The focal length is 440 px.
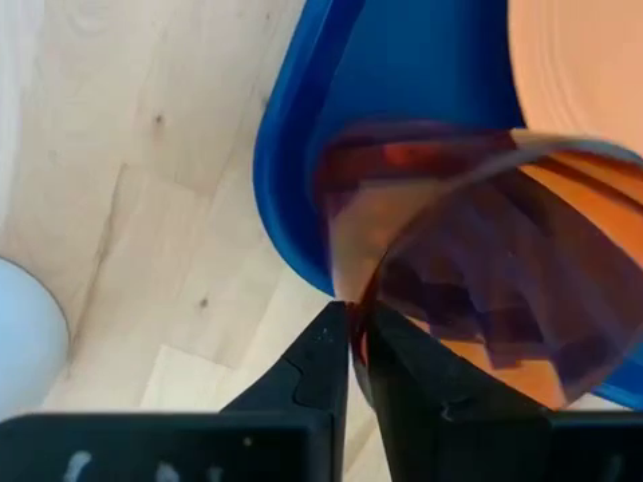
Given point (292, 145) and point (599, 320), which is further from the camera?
point (292, 145)

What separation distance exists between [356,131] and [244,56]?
61 millimetres

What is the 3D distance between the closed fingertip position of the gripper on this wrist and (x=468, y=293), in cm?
3.7

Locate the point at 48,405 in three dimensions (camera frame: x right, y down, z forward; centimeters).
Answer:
(-16.9, 10.2, 26.7)

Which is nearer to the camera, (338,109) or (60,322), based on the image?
(338,109)

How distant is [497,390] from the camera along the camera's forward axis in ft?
0.20

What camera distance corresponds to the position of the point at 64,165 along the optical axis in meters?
0.22

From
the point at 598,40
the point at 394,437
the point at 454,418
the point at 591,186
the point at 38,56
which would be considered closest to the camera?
the point at 454,418

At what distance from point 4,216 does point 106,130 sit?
0.07m

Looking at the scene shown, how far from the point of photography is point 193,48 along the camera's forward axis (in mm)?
196

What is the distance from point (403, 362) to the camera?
0.235 ft

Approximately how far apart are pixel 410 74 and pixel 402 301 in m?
0.12

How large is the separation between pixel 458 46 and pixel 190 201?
147 mm

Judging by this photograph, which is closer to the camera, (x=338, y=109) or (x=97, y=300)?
(x=338, y=109)

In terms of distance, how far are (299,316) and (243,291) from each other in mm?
34

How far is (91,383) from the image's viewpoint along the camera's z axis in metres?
0.26

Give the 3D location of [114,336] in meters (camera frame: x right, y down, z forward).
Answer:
(-0.119, 0.055, 0.250)

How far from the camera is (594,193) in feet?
0.37

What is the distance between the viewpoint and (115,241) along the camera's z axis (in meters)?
0.23

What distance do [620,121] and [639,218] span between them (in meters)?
0.10

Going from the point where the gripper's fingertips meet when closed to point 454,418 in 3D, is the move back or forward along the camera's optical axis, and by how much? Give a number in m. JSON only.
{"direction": "back", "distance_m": 0.053}

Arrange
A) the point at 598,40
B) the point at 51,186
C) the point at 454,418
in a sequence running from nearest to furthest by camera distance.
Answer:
the point at 454,418 < the point at 598,40 < the point at 51,186

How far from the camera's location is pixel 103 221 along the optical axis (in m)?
0.23

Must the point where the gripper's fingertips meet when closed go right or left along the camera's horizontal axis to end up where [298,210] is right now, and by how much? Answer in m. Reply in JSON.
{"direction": "left", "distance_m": 0.023}

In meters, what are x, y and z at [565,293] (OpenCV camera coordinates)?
(0.070, 0.015, 0.122)

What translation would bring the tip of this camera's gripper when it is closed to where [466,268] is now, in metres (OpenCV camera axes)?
(0.032, -0.012, 0.019)

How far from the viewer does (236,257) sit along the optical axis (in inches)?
9.13
